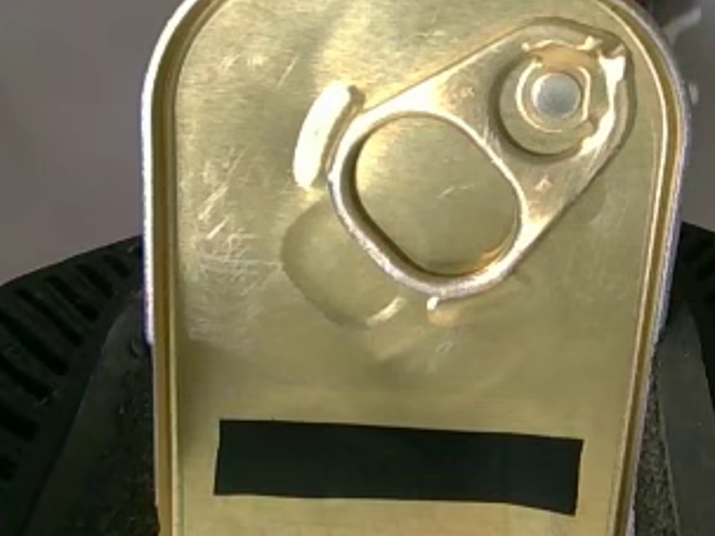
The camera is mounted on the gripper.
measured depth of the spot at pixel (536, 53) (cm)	9.0
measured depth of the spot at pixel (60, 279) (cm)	10.8
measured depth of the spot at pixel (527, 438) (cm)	9.9
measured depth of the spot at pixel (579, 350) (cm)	9.7
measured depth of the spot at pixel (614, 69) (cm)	8.9
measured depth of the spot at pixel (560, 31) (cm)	8.9
